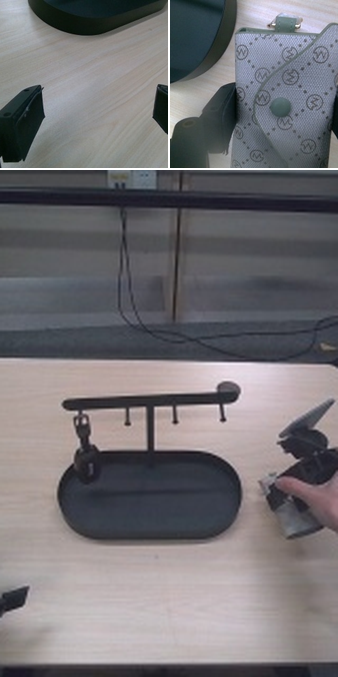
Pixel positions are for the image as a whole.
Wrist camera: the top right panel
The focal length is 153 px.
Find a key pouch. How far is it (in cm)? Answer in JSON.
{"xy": [286, 105], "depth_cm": 7.5}
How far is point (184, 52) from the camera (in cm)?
15.6
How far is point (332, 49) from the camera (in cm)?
7.1
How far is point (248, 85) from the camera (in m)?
0.08
